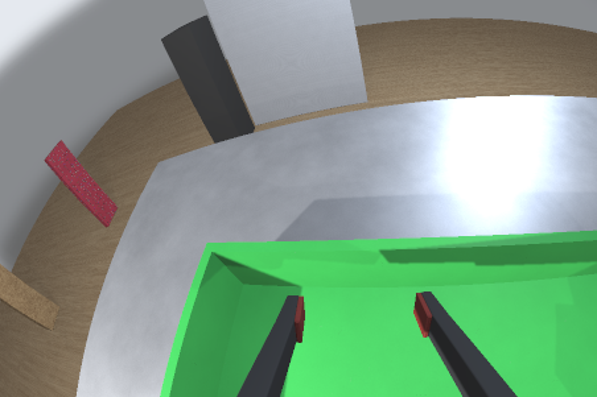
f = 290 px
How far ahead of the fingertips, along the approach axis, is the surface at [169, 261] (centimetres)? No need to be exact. 11cm
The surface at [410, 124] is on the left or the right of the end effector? Right
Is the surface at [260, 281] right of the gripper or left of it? Left
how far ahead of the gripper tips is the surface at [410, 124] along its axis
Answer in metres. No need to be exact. 0.20m
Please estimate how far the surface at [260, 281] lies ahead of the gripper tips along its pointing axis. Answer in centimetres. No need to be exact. 7cm
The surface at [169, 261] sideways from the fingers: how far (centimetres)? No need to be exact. Left: 15cm
